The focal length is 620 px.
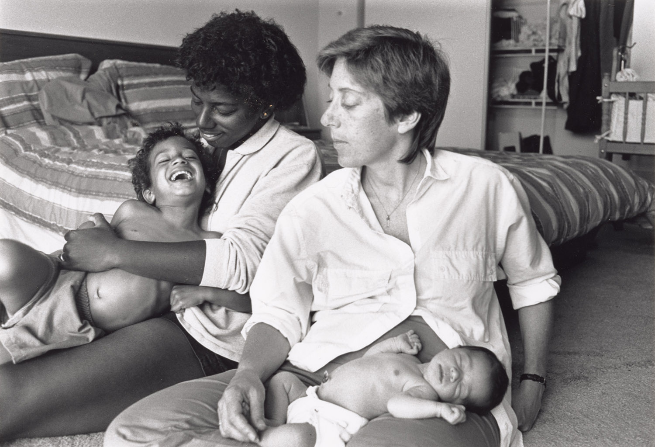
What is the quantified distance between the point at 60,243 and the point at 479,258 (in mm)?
1413

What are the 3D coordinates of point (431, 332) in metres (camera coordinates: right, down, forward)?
(0.20, 0.21, 1.20)

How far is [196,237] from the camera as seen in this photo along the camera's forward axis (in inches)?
59.9

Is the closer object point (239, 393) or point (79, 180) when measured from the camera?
point (239, 393)

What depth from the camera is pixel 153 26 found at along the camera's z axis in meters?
3.82

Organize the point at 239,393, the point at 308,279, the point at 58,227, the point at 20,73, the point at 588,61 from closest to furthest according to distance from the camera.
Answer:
the point at 239,393 < the point at 308,279 < the point at 58,227 < the point at 20,73 < the point at 588,61

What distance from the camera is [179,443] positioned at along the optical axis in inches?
39.5

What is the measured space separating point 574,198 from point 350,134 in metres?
1.66

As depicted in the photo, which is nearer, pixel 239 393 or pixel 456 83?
pixel 239 393

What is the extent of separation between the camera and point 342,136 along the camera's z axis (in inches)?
48.3

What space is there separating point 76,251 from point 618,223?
3587mm

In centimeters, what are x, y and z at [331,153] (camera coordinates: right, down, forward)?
(2, -34, 303)

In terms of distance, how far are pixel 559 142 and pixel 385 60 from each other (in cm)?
496

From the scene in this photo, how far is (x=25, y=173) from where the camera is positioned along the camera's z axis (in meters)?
2.32

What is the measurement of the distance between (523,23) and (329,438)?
5152mm

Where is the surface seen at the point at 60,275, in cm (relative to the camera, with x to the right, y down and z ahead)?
(-60, 12, 140)

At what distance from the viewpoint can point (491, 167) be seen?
1.30 meters

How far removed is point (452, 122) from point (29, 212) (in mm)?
4068

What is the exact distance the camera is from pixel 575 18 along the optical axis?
16.5 ft

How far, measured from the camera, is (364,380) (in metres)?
1.08

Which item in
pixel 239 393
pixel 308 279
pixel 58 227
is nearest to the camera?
pixel 239 393

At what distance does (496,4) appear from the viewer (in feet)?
18.4
